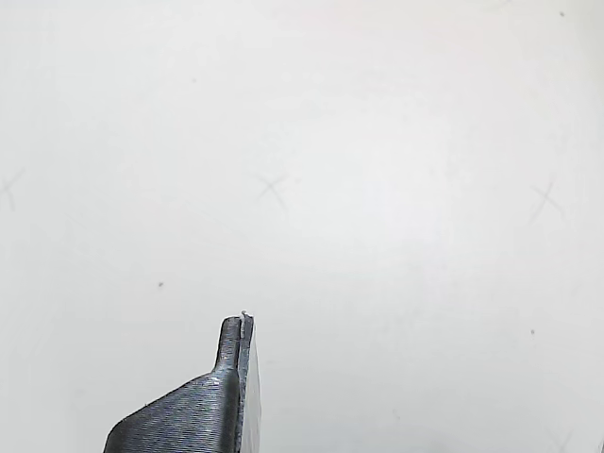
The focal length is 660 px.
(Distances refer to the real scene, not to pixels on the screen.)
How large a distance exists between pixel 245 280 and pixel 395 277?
0.152ft

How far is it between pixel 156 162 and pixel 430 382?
4.47 inches

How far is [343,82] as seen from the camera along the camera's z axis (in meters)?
0.227

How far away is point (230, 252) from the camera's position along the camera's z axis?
201mm

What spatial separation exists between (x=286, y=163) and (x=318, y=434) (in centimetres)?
8.8

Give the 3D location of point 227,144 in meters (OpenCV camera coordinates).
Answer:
(-0.031, -0.028, 0.215)

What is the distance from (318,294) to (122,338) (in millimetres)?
62

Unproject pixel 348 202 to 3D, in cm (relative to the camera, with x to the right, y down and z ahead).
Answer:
(0.9, -0.9, 21.0)

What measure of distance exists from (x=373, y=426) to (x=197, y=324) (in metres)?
0.061

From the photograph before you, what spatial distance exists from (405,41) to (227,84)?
0.226 ft

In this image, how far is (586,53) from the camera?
0.243m

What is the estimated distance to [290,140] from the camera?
21.7 cm

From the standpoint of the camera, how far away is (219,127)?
0.712 ft

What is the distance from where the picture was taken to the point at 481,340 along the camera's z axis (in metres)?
0.196

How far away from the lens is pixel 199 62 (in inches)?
8.93

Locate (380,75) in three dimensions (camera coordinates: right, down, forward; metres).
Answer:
(0.022, -0.055, 0.230)

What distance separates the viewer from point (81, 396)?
0.180m

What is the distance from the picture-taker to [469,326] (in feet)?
0.647
